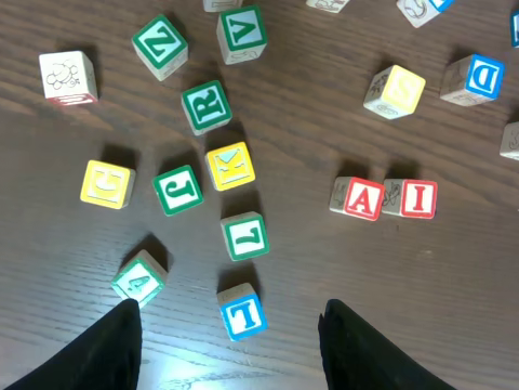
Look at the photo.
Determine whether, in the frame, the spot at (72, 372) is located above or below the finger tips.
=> The spot at (72, 372) appears below the finger tips in the frame.
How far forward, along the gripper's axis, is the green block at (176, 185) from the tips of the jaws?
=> I'd say 16.2cm.
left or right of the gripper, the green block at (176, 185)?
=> The answer is left.
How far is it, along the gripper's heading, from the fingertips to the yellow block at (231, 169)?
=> Approximately 17.2cm.
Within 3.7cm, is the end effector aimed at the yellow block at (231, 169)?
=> yes
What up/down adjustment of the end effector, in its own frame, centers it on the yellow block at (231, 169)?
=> Shift 2.5cm down.
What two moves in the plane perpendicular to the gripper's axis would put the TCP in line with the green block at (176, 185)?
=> Move 3.7cm left and 3.4cm down.
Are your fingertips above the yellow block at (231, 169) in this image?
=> No.
